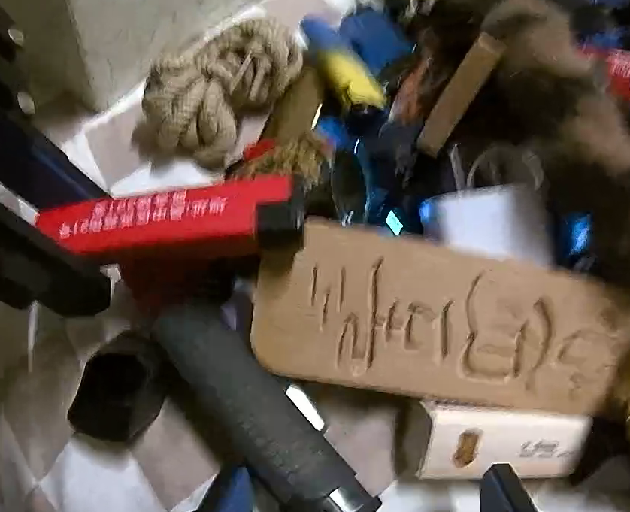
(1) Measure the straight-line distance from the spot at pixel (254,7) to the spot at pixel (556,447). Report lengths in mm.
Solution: Around 227 mm
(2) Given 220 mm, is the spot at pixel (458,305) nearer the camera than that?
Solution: Yes
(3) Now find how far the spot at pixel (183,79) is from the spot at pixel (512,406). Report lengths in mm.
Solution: Around 148 mm
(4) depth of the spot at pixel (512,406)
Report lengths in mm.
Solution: Around 103 mm
